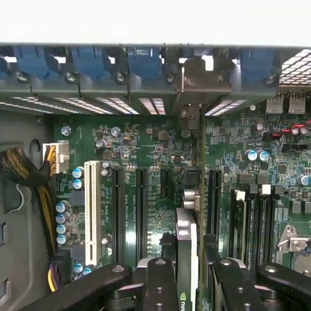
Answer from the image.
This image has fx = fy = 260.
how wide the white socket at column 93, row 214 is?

13 millimetres

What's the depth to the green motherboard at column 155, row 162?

217 millimetres

